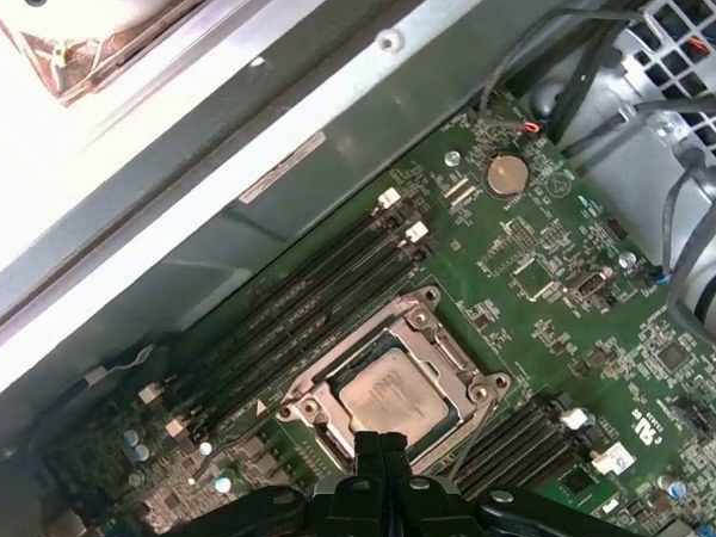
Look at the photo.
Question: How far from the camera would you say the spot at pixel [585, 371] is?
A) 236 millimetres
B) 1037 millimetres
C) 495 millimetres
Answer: A) 236 millimetres

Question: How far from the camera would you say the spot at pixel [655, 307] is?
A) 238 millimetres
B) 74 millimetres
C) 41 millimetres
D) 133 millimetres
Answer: A) 238 millimetres

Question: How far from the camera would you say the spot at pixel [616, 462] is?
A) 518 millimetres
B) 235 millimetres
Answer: B) 235 millimetres

